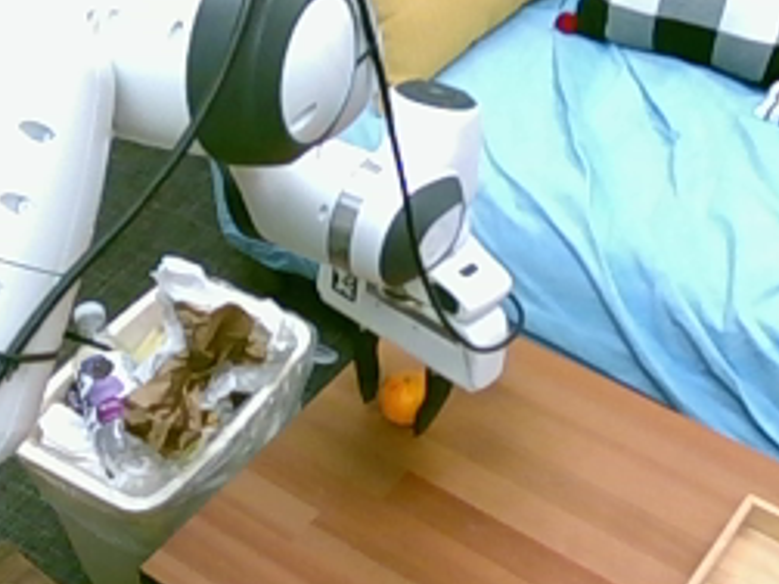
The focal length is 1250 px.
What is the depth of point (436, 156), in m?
0.974
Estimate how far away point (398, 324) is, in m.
1.143
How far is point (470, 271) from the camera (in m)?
1.075
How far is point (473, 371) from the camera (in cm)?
110.1
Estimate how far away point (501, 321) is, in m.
1.096
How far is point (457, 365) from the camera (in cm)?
111.5
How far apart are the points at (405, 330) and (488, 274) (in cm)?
10.4
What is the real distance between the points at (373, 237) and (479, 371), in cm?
20.0
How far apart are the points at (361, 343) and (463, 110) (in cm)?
29.1
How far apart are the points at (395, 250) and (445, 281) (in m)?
0.123
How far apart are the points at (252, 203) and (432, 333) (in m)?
0.227
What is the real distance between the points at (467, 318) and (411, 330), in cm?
8.8
